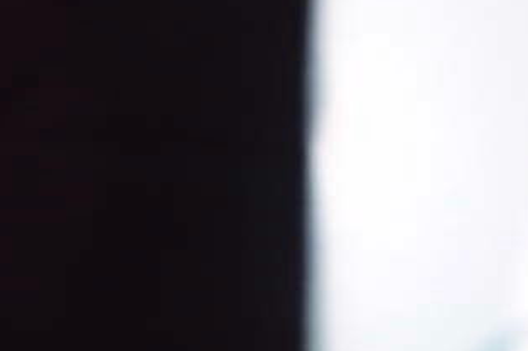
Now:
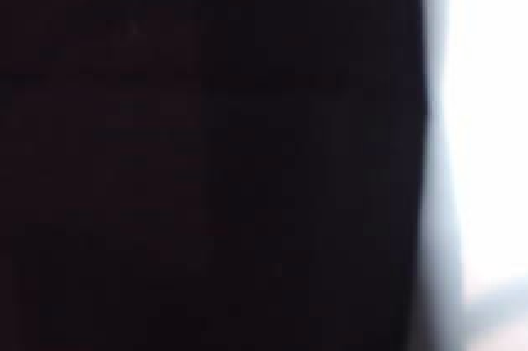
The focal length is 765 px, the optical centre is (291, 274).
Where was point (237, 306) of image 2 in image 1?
[186, 292]
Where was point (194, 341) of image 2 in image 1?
[151, 322]
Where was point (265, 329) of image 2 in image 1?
[208, 309]
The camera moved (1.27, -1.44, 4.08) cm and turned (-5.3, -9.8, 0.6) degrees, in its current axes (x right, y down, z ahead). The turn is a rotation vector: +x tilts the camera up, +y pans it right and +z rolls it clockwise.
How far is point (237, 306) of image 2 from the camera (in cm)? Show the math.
Same point in image 1: (186, 292)
Lens distortion: small
With the camera's turn undone = (186, 292) rotated by (5.3, 9.8, -0.6) degrees = (317, 222)
Shift in y = 222 − 306 = -84 px
Pixels from centre = 222 − 274 = -52 px
Depth = (focal length × move down − pixels from centre × move ahead) / shift = (765 × (-1.44) − (-52) × 4.08) / (-84) = (-1101.6 − (-212.16)) / (-84) = -889.44 / (-84) = 10.6 cm
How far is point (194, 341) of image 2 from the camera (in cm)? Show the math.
Same point in image 1: (151, 322)
Lens distortion: small
With the camera's turn undone = (151, 322) rotated by (5.3, 9.8, -0.6) degrees = (284, 252)
Shift in x = 284 − 194 = 90 px
Pixels from centre = 284 − 291 = -7 px
Depth = (focal length × move right − pixels from centre × move ahead) / shift = (765 × 1.27 − (-7) × 4.08) / 90 = (971.55 − (-28.56)) / 90 = 1000.11 / 90 = 11.1 cm
